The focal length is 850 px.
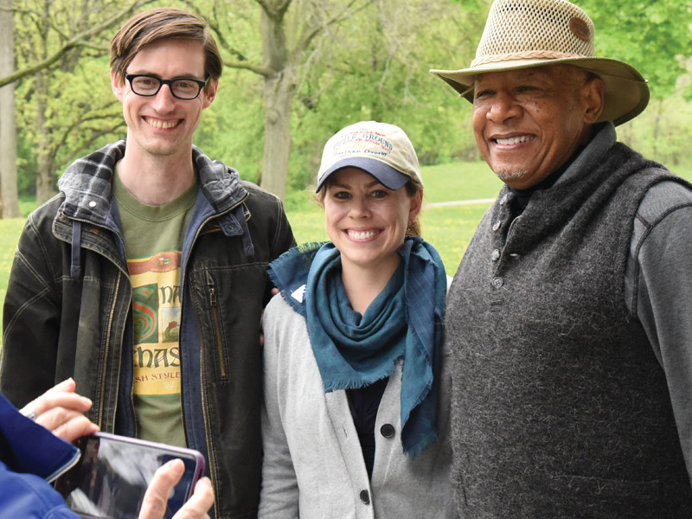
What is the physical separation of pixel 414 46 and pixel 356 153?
19.4 meters

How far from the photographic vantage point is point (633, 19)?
1412 cm

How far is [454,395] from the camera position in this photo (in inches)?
101

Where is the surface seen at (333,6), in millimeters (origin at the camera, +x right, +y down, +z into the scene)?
(-295, -5877, 19854)

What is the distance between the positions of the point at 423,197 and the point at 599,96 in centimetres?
79

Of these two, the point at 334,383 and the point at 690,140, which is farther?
the point at 690,140

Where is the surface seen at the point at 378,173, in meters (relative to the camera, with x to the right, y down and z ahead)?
(0.10, -0.28, 2.75)

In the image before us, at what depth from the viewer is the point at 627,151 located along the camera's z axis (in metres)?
2.39

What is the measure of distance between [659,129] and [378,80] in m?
32.7

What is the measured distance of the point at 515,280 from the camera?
2348 millimetres

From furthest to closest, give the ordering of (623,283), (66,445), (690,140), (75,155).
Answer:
(690,140) > (75,155) > (623,283) > (66,445)

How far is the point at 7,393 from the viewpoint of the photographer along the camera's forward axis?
2885 millimetres

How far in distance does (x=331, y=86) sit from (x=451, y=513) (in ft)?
84.8

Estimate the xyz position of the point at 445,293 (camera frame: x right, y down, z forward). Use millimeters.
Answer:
(329, 113, 2842)

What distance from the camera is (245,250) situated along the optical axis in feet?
9.99

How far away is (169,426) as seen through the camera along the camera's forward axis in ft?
9.49

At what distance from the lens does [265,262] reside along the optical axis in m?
3.11

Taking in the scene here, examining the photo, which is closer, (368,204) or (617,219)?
(617,219)

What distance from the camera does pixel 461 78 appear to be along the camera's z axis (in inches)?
109

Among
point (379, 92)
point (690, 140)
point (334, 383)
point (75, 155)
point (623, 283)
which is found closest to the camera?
point (623, 283)

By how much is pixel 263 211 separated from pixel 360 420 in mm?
915

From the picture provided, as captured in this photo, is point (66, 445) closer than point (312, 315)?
Yes

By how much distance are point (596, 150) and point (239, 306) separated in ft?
4.27
